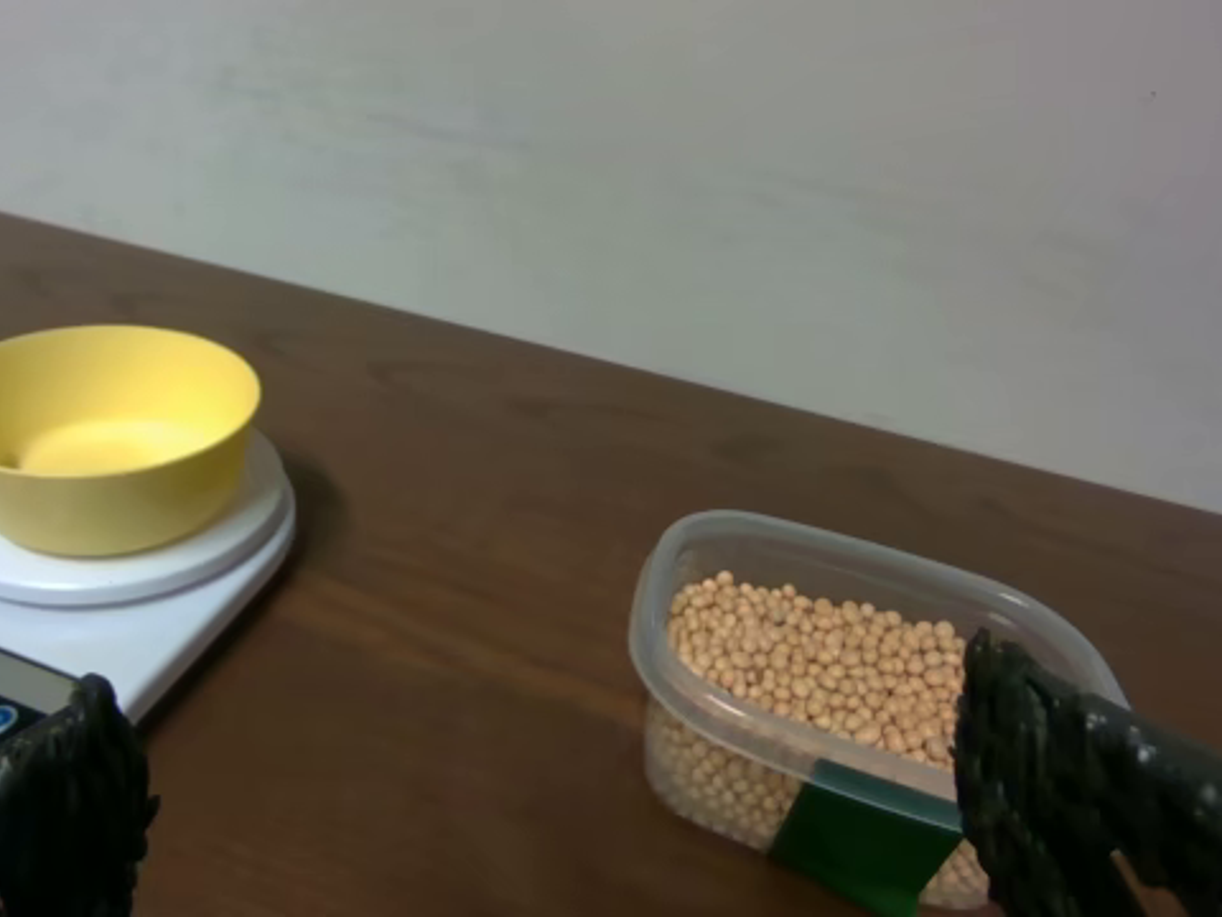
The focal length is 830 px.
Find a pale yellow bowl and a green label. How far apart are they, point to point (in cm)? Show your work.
Pale yellow bowl: pixel (85, 421), depth ~ 36.2 cm
Green label: pixel (866, 831), depth ~ 23.7 cm
Offset across the image ~ 31.7 cm
Depth offset = 36.2 - 23.7 = 12.5 cm
Total distance = sqrt(offset across the image**2 + depth offset**2) = sqrt(31.7**2 + 12.5**2) = 34.1 cm
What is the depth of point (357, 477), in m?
0.45
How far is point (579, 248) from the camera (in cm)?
60.4
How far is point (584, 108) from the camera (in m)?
0.56
